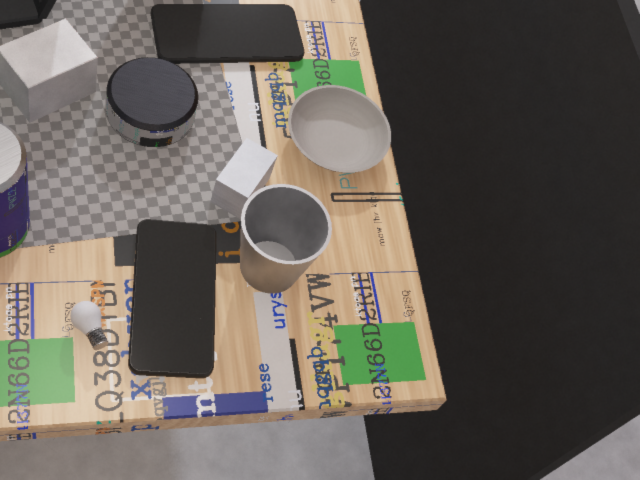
> how far away is the spot at column 555, row 401 from the camera in this shot
Answer in inches.
Roughly 42.7 inches.
> Estimate the distance between the camera and the spot at column 518, row 262. Answer in inches.
Roughly 45.8 inches.
> Can you see whether the bulb @ column 89, row 323 or the spot at column 385, row 93 is farther from the camera?
The spot at column 385, row 93.
> What's the distance to the spot at column 362, row 148 from the camera position in inches?
Roughly 38.1 inches.
> Can you see whether the spot at column 504, row 257 or the cup @ column 281, row 236 is farther from the camera?
The spot at column 504, row 257.
> Please determine how far apart the can @ column 151, row 102 and the cup @ column 281, row 236 are. Answer in inches.
Roughly 6.8 inches.
